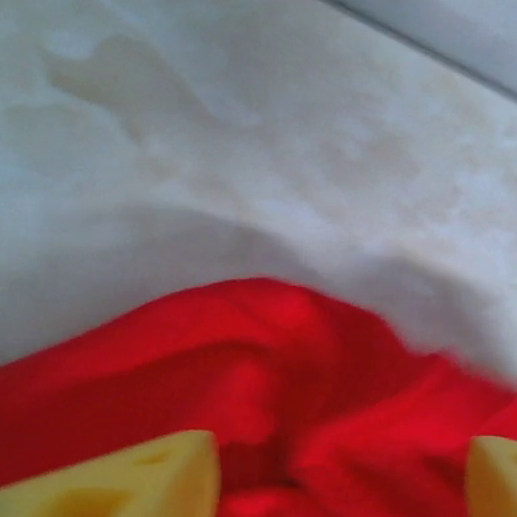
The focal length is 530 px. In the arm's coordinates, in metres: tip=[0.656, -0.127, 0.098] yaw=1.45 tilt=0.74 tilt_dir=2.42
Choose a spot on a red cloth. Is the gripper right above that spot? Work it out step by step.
Red cloth: pixel (342, 427)
Spot straight below the gripper: (248, 418)
Offset right in the picture ≈ 0.027 m
Offset up in the picture ≈ -0.004 m
Picture right, in the arm's axes = (cos(yaw), sin(yaw)) = (cos(1.45), sin(1.45)) = (0.121, 0.993)
Picture up, in the arm's axes = (-sin(yaw), cos(yaw)) = (-0.993, 0.121)
Move = offset right · picture right + offset up · picture up = 0.027 · (0.121, 0.993) + (-0.004) · (-0.993, 0.121) = (0.007, 0.026) m
Target = tip + move = (0.656, -0.127) + (0.007, 0.026) = (0.663, -0.101) m
Distance to move = √(0.007² + 0.026²) = 0.027 m
Lined up (within 0.02 m)? 0.027 ≥ 0.02, so no
